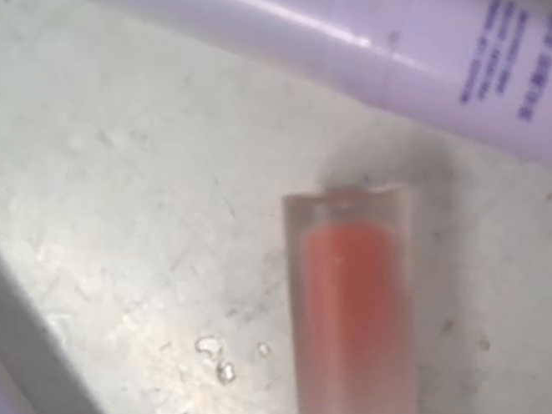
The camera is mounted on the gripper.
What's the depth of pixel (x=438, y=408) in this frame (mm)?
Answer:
88 mm
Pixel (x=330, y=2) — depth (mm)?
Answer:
75 mm
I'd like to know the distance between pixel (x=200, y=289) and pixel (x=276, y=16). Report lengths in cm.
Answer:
4.2 cm
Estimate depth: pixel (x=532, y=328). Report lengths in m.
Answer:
0.083 m
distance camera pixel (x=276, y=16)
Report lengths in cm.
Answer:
7.7 cm
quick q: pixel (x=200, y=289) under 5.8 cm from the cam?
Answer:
no
